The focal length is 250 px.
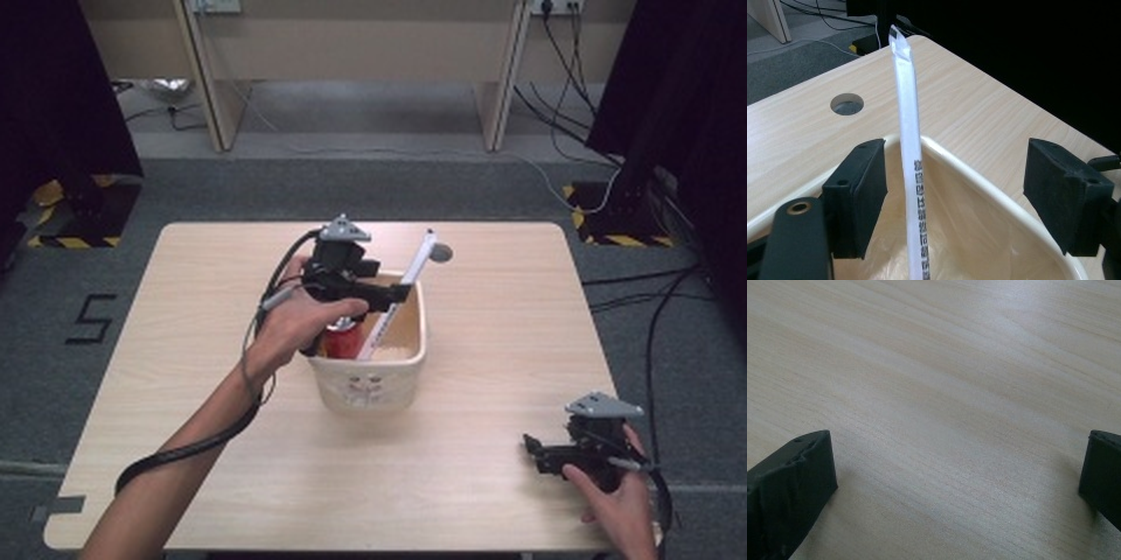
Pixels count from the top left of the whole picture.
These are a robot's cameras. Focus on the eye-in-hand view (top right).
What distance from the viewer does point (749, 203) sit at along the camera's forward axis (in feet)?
0.923

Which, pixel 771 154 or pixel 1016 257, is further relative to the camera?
pixel 771 154

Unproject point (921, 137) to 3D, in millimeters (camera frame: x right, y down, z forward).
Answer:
(-9, -2, 182)

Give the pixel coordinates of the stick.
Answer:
(909, 169)

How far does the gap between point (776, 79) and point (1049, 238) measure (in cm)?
150.3

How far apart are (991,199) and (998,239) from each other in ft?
0.146

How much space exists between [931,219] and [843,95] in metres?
0.260

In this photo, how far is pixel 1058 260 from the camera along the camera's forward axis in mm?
147

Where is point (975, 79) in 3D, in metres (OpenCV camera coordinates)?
(0.078, -0.113, 0.474)

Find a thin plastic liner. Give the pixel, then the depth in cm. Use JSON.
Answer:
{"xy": [970, 245], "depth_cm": 22.5}

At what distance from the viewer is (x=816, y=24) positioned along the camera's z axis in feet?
5.476

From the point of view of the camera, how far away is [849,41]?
159.7 centimetres

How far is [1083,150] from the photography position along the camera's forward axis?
1.317 ft

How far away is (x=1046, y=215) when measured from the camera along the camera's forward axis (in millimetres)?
89

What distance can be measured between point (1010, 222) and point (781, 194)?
25.9cm

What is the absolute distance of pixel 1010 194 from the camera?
0.336 meters

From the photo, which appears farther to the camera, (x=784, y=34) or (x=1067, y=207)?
(x=784, y=34)

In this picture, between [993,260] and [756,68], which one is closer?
[993,260]

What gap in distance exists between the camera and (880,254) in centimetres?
26.1
